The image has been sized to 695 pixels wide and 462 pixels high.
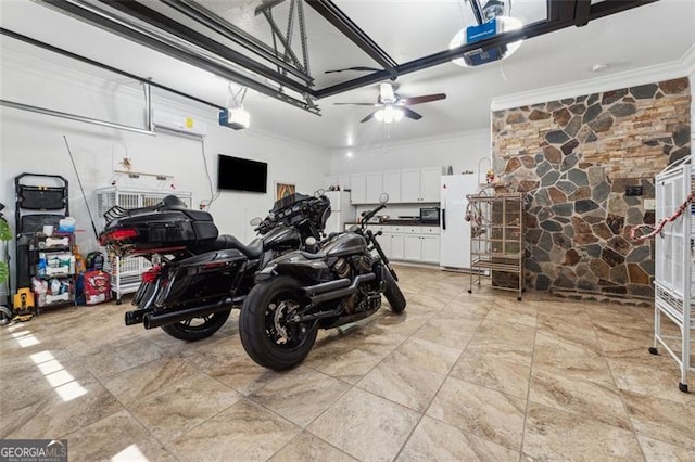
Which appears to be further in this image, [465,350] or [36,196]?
[36,196]

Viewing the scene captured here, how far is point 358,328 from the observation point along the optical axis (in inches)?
102

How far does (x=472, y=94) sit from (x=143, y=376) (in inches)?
189

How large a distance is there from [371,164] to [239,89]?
3991 millimetres

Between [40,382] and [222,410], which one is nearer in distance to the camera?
[222,410]

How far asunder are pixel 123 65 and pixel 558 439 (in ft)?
16.2

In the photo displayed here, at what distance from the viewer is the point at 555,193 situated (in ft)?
12.9

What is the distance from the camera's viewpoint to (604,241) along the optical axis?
3660 millimetres

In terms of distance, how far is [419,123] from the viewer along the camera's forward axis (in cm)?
538

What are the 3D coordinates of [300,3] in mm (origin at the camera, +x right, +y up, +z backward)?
(-365, 1759, -2178)

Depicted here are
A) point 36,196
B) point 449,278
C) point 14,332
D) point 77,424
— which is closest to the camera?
point 77,424

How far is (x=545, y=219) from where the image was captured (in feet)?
13.1

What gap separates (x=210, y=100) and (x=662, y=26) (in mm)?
5177

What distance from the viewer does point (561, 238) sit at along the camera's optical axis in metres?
3.88

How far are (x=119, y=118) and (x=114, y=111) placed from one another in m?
0.10

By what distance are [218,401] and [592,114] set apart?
5101 mm

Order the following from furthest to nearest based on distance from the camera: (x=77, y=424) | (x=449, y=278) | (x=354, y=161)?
1. (x=354, y=161)
2. (x=449, y=278)
3. (x=77, y=424)

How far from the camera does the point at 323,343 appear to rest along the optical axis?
227 cm

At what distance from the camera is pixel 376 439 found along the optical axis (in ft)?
4.19

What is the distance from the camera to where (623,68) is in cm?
334

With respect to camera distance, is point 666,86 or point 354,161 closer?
point 666,86

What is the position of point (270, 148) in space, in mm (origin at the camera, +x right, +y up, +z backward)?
(-1633, 1772, -6008)

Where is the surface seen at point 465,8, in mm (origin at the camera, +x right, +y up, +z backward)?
(954, 1806, -2279)
